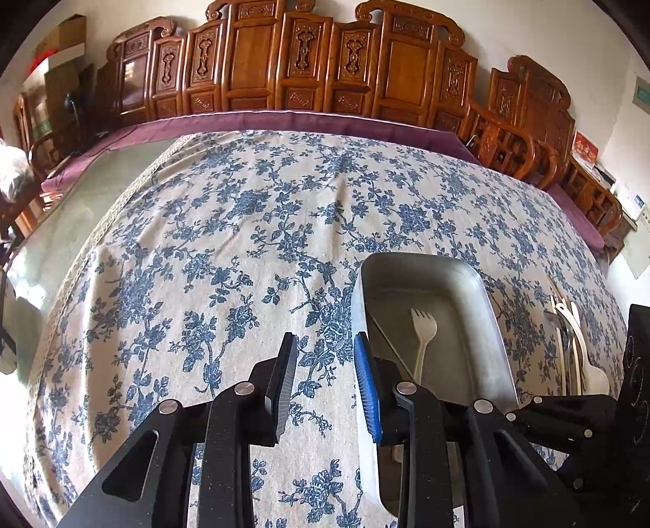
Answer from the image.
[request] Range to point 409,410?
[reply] 7.0cm
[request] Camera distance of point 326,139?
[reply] 50.3cm
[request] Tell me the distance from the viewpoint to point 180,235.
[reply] 28.7cm
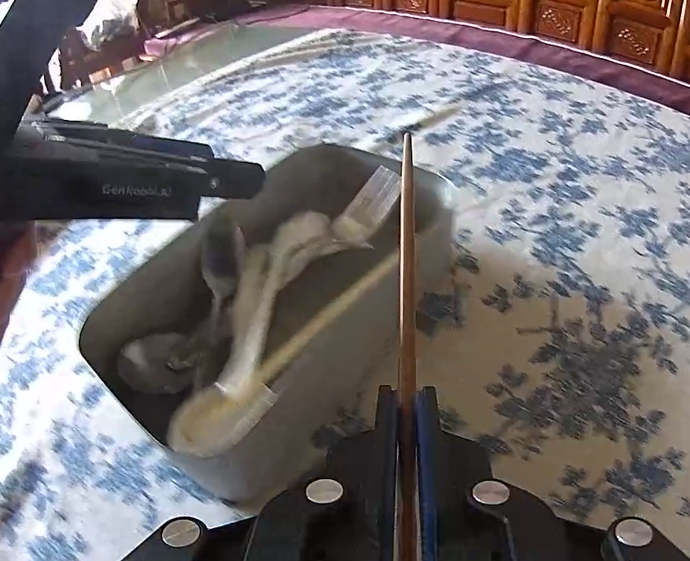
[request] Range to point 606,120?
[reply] 42.0cm
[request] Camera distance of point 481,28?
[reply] 108.1cm
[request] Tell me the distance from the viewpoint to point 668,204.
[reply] 30.9cm
